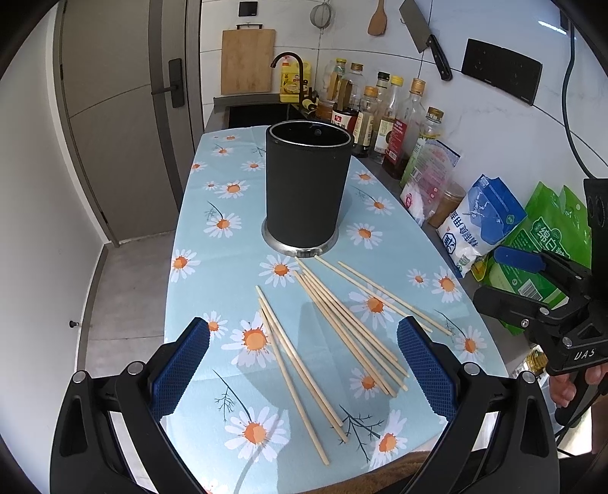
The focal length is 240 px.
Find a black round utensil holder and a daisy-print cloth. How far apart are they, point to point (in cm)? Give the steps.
Black round utensil holder: at (307, 155), depth ≈ 22.9 cm
Daisy-print cloth: at (237, 429), depth ≈ 17.7 cm
Difference across the image ≈ 28.4 cm
Depth difference = 22.9 - 17.7 = 5.2 cm
Total distance = sqrt(difference across the image^2 + depth difference^2) = sqrt(28.4^2 + 5.2^2) = 28.9 cm
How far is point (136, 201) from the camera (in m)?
1.244
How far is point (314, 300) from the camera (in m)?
0.288
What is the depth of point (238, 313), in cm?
26.7
